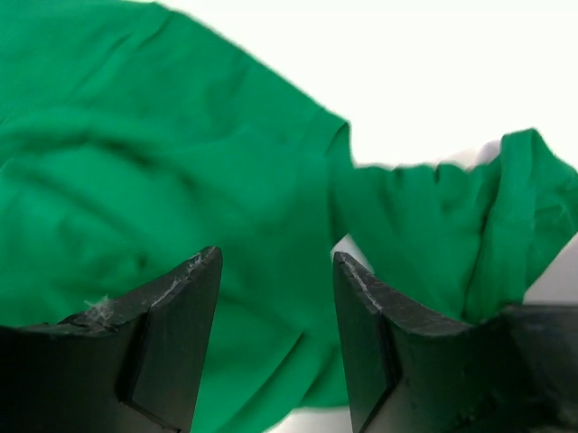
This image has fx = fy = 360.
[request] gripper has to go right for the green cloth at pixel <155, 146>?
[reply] No
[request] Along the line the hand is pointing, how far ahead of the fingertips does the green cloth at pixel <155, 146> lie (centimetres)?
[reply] 7.5
